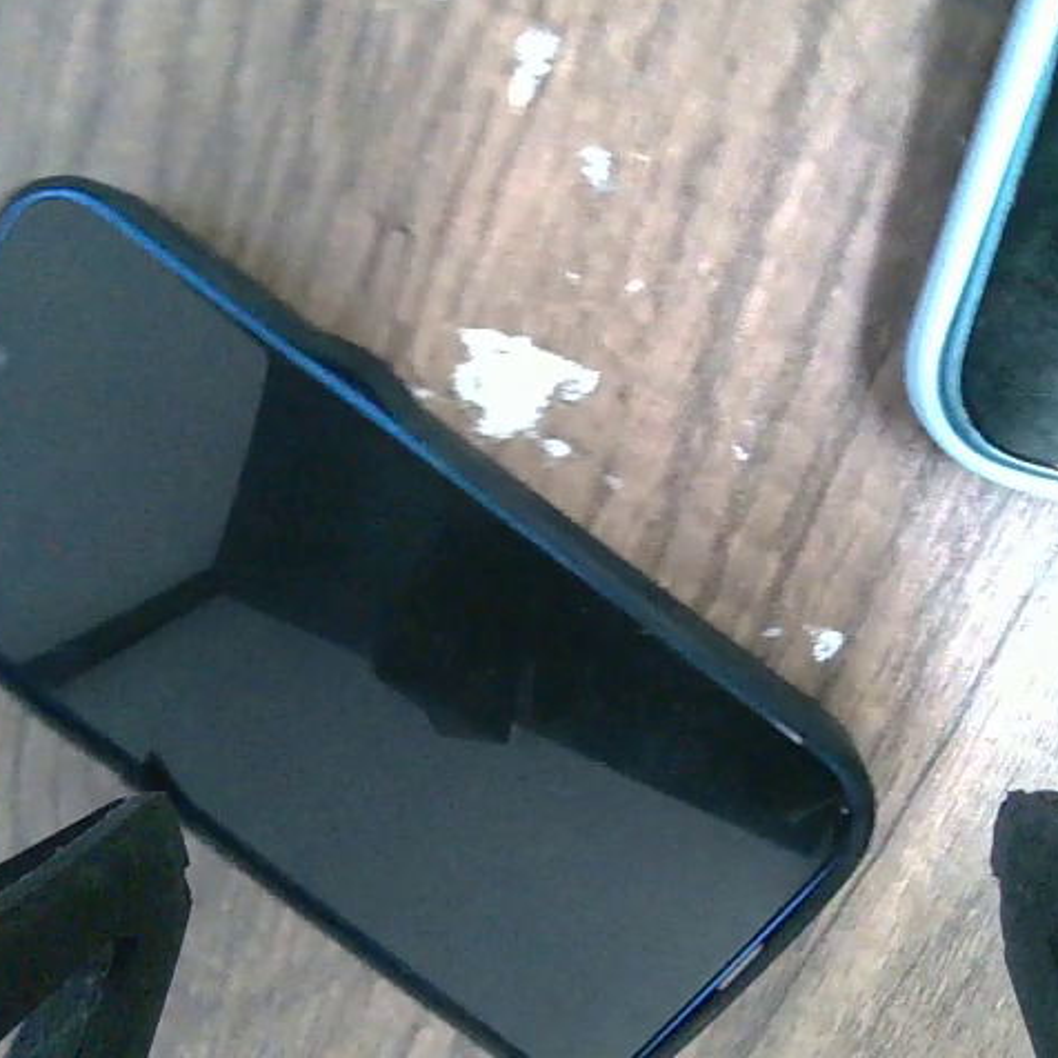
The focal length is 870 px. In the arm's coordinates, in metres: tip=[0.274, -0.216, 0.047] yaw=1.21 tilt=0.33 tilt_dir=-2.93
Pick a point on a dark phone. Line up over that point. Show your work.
Dark phone: at (372, 659)
Where the gripper would land: (621, 749)
Error right in the picture ≈ -0.037 m
Error up in the picture ≈ 0.012 m
Picture right, in the arm's axes = (cos(yaw), sin(yaw)) = (cos(1.21), sin(1.21)) = (0.353, 0.936)
Picture up, in the arm's axes = (-sin(yaw), cos(yaw)) = (-0.936, 0.353)
Move = error right · picture right + error up · picture up = -0.037 · (0.353, 0.936) + 0.012 · (-0.936, 0.353) = (-0.024, -0.030) m
Target = tip + move = (0.274, -0.216) + (-0.024, -0.030) = (0.250, -0.246) m
Distance to move = √((-0.024)² + (-0.030)²) = 0.038 m
Lined up before moving (within 0.02 m)? 0.038 ≥ 0.02, so no
